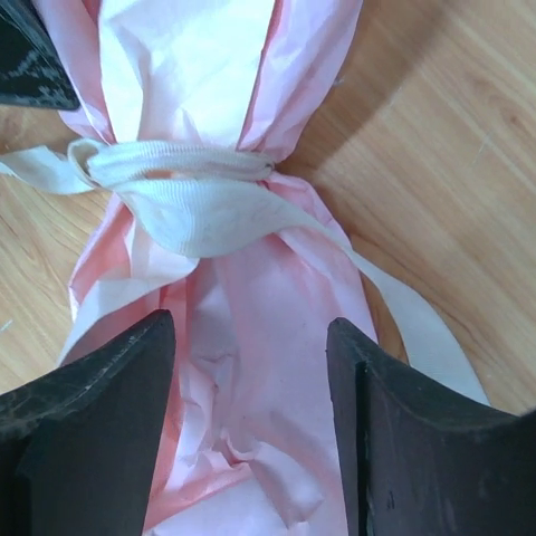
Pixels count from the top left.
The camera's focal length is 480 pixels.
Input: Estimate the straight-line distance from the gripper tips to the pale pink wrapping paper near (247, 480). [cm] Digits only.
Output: 5.4
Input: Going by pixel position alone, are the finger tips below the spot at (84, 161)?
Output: yes
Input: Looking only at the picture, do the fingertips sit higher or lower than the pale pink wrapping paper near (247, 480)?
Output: higher
